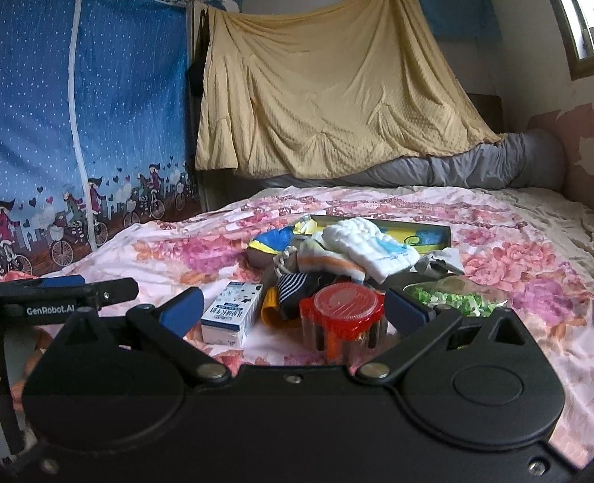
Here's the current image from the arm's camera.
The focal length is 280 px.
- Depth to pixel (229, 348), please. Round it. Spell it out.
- Thirty-two centimetres
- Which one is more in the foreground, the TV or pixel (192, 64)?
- Not in this picture
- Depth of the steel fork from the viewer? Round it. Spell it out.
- Steel fork not found
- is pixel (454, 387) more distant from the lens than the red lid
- No
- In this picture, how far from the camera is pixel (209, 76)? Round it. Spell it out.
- One hundred thirty-eight centimetres
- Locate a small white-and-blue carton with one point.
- (231, 314)
